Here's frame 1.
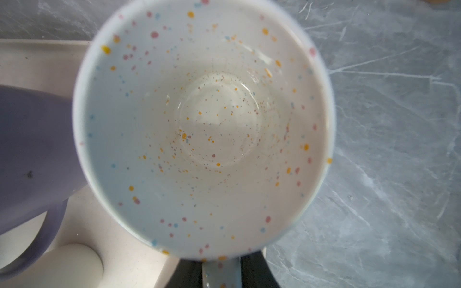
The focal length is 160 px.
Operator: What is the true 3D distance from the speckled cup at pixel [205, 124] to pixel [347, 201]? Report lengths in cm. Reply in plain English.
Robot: Roughly 15.6 cm.
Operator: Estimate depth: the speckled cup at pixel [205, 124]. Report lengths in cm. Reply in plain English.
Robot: I'd estimate 14.3 cm.
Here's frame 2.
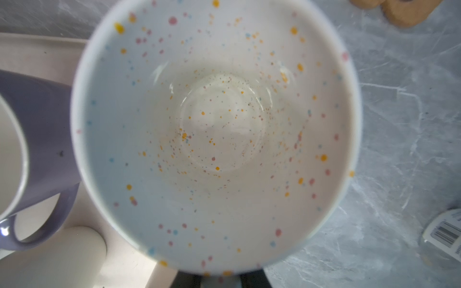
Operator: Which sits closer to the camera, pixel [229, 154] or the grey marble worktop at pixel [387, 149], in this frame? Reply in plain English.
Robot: Pixel [229, 154] is closer to the camera.
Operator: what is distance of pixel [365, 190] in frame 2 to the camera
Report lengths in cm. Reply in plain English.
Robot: It's about 18.5 cm away.
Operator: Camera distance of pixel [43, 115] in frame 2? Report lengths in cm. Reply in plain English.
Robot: About 9.5 cm.
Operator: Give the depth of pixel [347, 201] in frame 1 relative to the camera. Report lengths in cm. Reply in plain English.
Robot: Close to 16.0 cm.
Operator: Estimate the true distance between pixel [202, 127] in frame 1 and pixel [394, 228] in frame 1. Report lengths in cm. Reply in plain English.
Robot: roughly 21.2 cm
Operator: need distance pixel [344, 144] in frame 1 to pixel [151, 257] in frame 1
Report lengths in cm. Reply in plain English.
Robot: The distance is about 22.2 cm.
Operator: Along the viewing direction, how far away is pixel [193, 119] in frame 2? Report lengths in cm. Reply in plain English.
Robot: It's 13.7 cm away.
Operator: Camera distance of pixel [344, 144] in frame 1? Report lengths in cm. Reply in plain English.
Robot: Looks like 15.2 cm.
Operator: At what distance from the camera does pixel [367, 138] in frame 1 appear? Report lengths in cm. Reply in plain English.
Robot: Depth: 15.0 cm.
